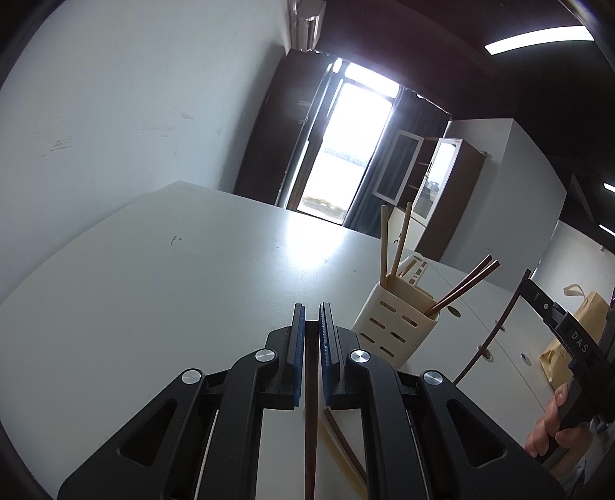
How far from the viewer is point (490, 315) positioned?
2.477 feet

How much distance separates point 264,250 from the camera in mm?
603

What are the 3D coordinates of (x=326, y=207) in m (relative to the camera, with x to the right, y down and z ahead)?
(0.216, -0.686, 3.469)

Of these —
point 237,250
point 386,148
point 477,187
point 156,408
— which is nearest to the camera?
point 156,408

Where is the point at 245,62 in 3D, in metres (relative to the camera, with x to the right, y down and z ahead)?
(-0.397, -1.151, 1.039)

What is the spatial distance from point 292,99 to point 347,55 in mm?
1319

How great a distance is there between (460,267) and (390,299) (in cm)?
246.1

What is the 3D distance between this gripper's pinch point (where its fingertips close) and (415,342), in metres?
0.167

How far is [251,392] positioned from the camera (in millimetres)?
61

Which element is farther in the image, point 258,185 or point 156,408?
point 258,185

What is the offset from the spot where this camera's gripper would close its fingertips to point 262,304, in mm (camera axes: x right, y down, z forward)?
(-89, 57, 286)

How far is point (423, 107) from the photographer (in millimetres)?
2659

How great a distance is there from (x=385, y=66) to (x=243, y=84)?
2.186m

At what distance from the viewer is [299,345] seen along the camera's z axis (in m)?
0.090

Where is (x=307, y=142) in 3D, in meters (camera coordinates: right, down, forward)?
(-0.059, -1.520, 2.997)

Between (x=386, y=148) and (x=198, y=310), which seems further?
(x=386, y=148)

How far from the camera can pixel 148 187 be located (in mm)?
701

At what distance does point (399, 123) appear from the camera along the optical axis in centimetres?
277.8

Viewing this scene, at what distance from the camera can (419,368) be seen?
38.8 centimetres

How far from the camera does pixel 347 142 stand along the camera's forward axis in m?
3.052

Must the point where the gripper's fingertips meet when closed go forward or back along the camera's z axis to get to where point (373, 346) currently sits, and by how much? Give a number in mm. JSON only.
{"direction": "forward", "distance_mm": 128}

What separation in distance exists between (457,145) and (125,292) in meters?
2.779

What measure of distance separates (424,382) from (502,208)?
2780 mm

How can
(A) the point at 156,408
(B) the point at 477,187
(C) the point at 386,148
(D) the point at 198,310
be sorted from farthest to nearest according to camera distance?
(C) the point at 386,148 → (B) the point at 477,187 → (D) the point at 198,310 → (A) the point at 156,408

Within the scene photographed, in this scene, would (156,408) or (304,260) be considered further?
(304,260)

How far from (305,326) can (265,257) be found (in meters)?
0.472

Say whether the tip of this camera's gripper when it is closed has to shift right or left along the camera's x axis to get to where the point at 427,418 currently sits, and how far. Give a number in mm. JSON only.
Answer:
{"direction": "right", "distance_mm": 36}
